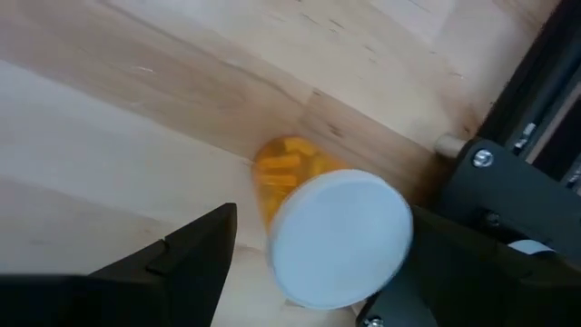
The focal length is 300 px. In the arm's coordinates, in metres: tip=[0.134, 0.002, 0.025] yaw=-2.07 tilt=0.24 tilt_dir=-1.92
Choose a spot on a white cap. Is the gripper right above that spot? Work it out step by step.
White cap: pixel (340, 237)
Where the gripper would land: (319, 215)
Gap right in the image ~ -0.002 m
Gap up in the image ~ 0.005 m, ignoring height (the point only appears below the landing spot because of the viewpoint)
Image right, in the arm's axes = (cos(yaw), sin(yaw)) = (cos(-2.07), sin(-2.07)) = (-0.479, -0.878)
Image up, in the arm's axes = (-sin(yaw), cos(yaw)) = (0.878, -0.479)
Move = gap right * image right + gap up * image up = -0.002 * (-0.479, -0.878) + 0.005 * (0.878, -0.479) = (0.005, -0.001) m
Goal = tip + move = (0.134, 0.002) + (0.005, -0.001) = (0.139, 0.001) m
Distance to move = sqrt(0.005**2 + (-0.001)**2) = 0.005 m
Lined up (within 0.02 m)? 0.005 < 0.02, so yes
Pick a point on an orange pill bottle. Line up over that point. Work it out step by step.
Orange pill bottle: pixel (290, 168)
Where the gripper would land: (319, 215)
Gap right in the image ~ -0.006 m
Gap up in the image ~ 0.011 m
Image right, in the arm's axes = (cos(yaw), sin(yaw)) = (cos(-2.07), sin(-2.07)) = (-0.479, -0.878)
Image up, in the arm's axes = (-sin(yaw), cos(yaw)) = (0.878, -0.479)
Move = gap right * image right + gap up * image up = -0.006 * (-0.479, -0.878) + 0.011 * (0.878, -0.479) = (0.013, 0.000) m
Goal = tip + move = (0.134, 0.002) + (0.013, 0.000) = (0.147, 0.002) m
Distance to move = sqrt(0.013**2 + 0.000**2) = 0.013 m
Lined up before moving (within 0.02 m)? 0.013 < 0.02, so yes
